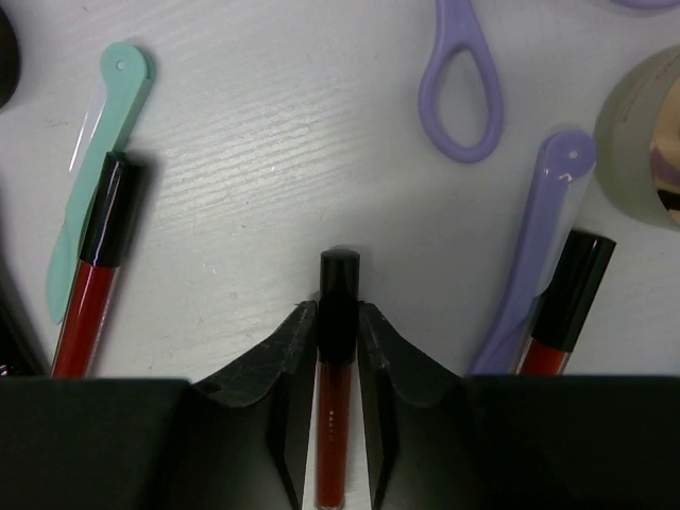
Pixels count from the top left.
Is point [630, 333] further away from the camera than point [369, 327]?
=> yes
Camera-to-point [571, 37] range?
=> 12.3 cm
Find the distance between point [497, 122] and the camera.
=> 12.9 cm
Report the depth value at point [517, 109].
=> 13.0 cm
